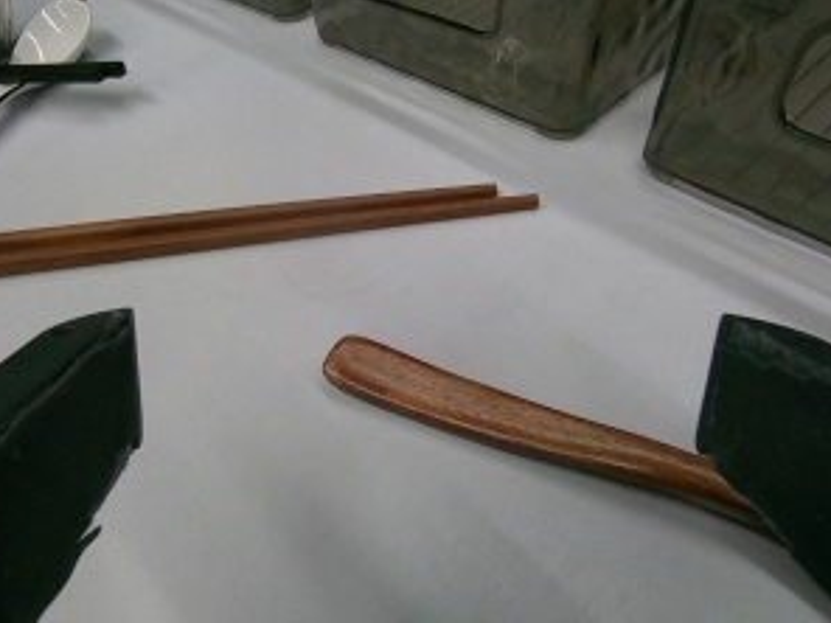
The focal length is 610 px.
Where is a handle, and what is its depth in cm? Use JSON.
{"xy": [388, 377], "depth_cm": 16.1}
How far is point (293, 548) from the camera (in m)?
0.140
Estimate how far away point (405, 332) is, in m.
0.177
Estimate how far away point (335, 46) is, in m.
0.296
